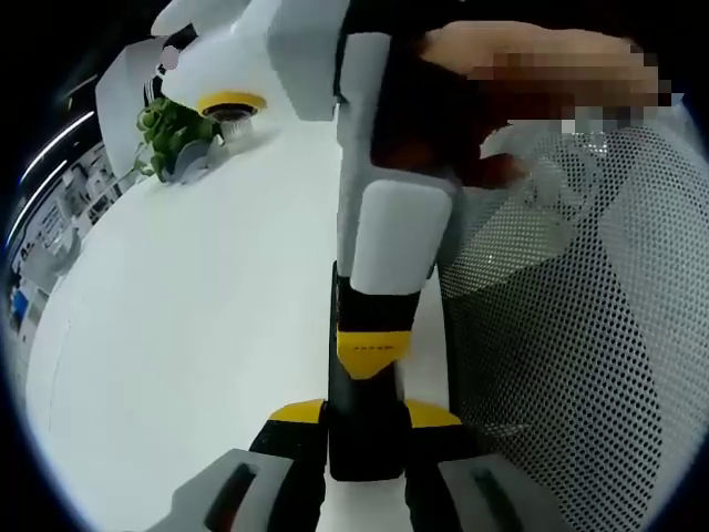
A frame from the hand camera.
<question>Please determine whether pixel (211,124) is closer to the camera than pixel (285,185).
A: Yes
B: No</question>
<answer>B</answer>
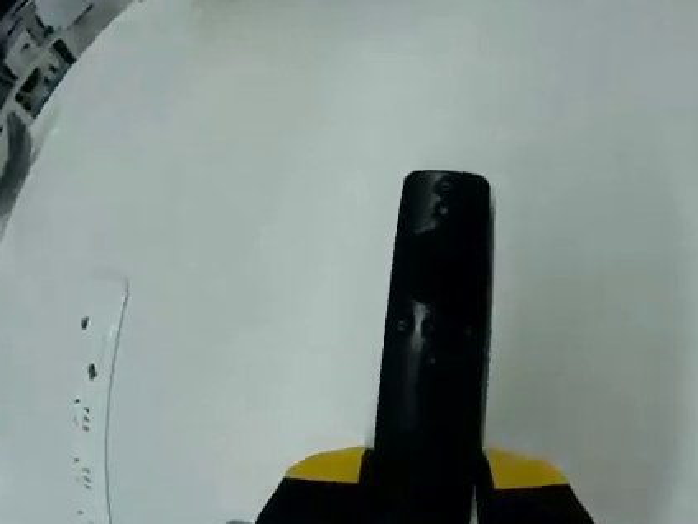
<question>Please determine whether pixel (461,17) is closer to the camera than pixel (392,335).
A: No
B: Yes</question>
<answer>A</answer>
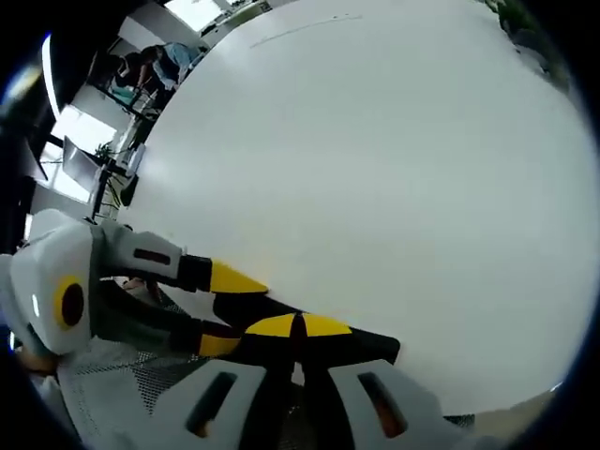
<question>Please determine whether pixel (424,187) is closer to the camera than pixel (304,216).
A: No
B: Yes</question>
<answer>B</answer>
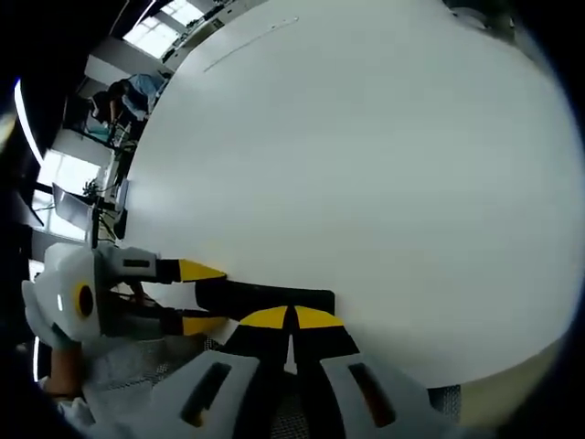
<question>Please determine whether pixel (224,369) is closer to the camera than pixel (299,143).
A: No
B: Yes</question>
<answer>B</answer>
